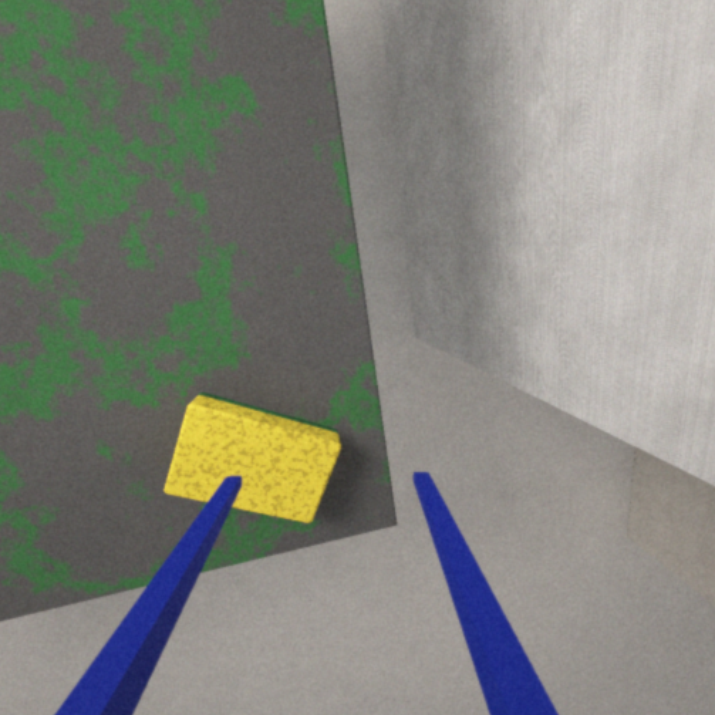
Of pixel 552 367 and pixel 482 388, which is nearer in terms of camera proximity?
pixel 552 367

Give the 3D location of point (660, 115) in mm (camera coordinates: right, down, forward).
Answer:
(263, -210, 279)

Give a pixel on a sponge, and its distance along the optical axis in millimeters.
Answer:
(253, 451), 212 millimeters

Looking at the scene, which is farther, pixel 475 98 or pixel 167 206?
pixel 475 98

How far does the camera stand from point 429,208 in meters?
0.752

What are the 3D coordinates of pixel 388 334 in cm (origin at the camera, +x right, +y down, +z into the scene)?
(10.2, -7.6, 103.2)

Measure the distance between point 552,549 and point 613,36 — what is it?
5.595 feet

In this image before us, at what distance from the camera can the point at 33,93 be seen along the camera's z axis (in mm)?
167

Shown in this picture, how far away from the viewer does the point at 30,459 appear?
21.2 cm

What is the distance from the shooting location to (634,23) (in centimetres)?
28.5

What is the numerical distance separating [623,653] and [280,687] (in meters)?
1.765

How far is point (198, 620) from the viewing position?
3.859 ft

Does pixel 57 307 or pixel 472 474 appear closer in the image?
pixel 57 307

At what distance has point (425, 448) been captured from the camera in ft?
3.811

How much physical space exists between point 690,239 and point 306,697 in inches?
79.74

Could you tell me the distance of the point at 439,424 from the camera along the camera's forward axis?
1.147 m

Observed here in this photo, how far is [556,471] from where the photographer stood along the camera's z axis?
1.291 meters

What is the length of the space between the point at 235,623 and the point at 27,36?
5.406 feet
